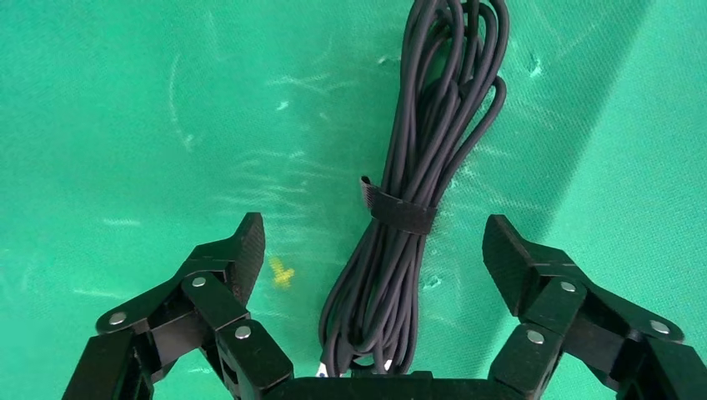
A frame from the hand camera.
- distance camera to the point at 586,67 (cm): 15.3
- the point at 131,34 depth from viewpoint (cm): 16.1
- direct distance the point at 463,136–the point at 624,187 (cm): 7.8
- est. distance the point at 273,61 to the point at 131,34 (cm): 6.5
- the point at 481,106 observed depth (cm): 15.8
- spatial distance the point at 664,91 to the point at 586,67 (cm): 3.5
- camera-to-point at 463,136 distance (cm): 16.1
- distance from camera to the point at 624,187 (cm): 16.5
